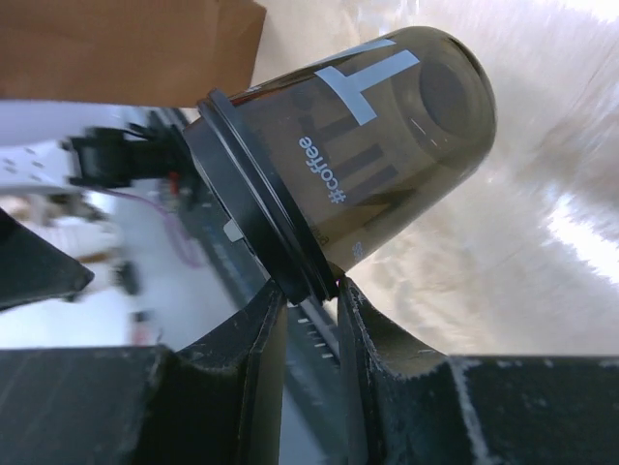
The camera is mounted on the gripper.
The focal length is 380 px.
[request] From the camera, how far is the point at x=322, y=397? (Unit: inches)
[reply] about 16.9 inches
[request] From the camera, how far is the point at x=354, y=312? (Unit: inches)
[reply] about 4.1 inches
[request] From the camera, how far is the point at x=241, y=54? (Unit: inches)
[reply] about 15.8 inches
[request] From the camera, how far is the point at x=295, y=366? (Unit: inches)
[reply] about 18.1 inches
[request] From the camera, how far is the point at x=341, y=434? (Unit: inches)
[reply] about 16.3 inches
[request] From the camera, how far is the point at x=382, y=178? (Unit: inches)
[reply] about 4.8 inches
